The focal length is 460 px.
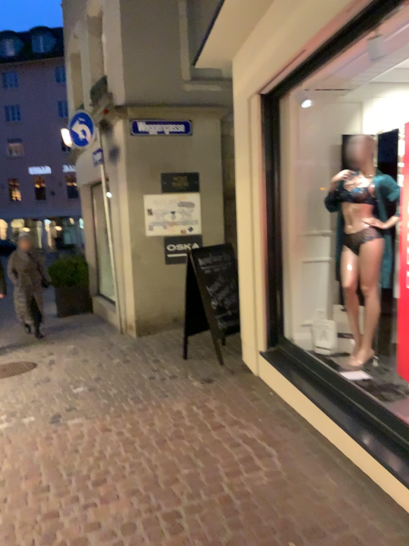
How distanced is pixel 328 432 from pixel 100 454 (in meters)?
1.47

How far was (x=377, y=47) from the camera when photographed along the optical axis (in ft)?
9.20

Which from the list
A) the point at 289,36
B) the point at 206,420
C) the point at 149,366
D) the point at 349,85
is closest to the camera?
the point at 289,36

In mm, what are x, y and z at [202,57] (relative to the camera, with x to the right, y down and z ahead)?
(-11, -1945, 4234)

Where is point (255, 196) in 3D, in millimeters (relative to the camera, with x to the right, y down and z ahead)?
(462, -628, 4047)

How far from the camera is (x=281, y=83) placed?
3430 millimetres

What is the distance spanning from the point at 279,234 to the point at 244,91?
4.25 ft

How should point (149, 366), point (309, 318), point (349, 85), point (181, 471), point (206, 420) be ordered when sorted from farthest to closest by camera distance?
point (149, 366)
point (309, 318)
point (349, 85)
point (206, 420)
point (181, 471)

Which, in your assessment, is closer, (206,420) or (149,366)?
(206,420)

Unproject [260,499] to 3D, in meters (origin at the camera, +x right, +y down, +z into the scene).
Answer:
(0.28, 1.16, 2.28)

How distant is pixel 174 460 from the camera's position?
109 inches

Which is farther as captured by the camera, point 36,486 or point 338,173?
point 338,173

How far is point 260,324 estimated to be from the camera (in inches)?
164

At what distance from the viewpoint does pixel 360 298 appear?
352cm

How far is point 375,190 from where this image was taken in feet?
11.2

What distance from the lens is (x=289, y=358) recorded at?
12.3 ft

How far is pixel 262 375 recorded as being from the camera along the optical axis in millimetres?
3949

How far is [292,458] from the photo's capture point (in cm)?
265

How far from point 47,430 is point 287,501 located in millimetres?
2006

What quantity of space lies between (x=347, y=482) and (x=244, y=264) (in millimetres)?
2352

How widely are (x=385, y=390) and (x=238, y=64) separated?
305 cm

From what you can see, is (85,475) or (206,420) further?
(206,420)

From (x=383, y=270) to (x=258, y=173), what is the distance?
1.35 metres
